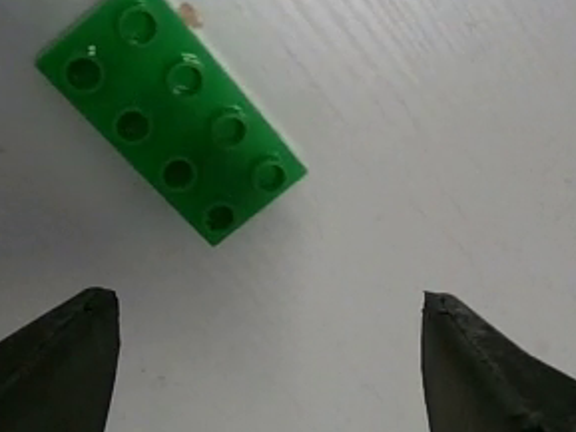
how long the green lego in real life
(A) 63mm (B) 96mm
(A)
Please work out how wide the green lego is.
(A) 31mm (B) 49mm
(A)
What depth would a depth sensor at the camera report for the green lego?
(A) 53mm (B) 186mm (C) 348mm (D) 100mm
(B)
